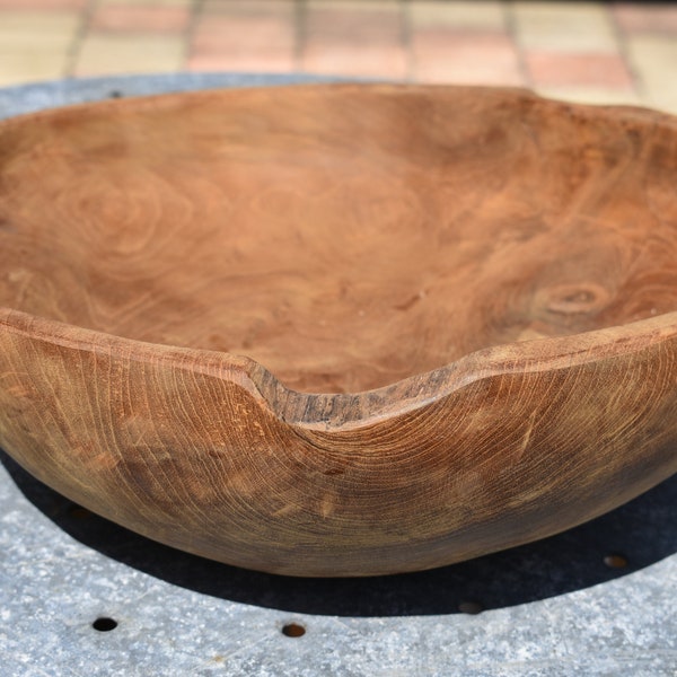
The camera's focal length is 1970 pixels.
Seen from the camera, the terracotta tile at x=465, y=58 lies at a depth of 2.219 metres.
